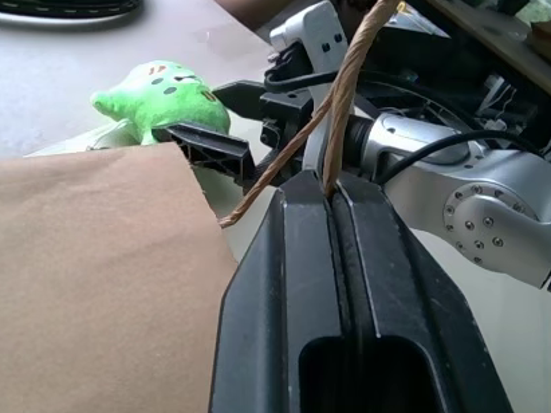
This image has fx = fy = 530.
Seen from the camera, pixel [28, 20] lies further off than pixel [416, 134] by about 9.7 cm.
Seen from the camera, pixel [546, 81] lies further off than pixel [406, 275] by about 118.7 cm.
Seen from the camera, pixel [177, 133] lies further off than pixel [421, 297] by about 25.3 cm.
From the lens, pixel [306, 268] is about 6.6 cm away.
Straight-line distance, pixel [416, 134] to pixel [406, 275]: 24.8 cm.
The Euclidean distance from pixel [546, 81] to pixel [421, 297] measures 138.7 cm.
